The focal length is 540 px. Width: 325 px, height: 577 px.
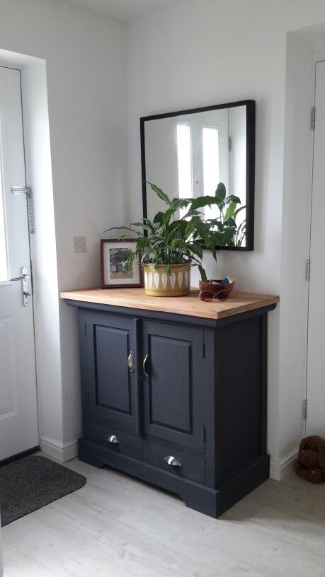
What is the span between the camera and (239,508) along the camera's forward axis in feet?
7.99

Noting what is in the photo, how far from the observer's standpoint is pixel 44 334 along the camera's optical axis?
2.95m

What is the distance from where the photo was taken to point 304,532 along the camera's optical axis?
224cm

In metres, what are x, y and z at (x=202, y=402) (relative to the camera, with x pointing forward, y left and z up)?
(2.35, -0.17, -0.50)

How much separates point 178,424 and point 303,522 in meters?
0.67

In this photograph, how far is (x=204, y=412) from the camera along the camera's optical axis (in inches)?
92.1

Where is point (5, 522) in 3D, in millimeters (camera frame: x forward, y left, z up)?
(2365, 695, -1037)

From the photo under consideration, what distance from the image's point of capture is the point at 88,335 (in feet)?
9.24

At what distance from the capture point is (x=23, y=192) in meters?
2.85

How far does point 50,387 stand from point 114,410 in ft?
1.44

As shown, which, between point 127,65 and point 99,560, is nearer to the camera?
point 99,560

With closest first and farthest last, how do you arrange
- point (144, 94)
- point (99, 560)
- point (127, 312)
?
point (99, 560), point (127, 312), point (144, 94)

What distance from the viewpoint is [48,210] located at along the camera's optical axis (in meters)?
2.80

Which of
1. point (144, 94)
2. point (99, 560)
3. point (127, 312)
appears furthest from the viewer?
point (144, 94)

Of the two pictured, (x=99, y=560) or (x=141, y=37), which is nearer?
(x=99, y=560)

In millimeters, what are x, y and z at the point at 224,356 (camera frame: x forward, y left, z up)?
(2355, -274, -301)

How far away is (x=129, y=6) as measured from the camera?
282 cm

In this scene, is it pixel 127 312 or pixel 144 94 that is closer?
pixel 127 312

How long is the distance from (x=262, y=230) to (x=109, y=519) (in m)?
1.51

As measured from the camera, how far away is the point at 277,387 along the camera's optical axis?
2.64 metres

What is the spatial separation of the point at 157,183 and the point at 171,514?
1.71 m

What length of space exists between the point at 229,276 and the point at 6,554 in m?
1.61

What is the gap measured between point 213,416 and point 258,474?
0.53 meters
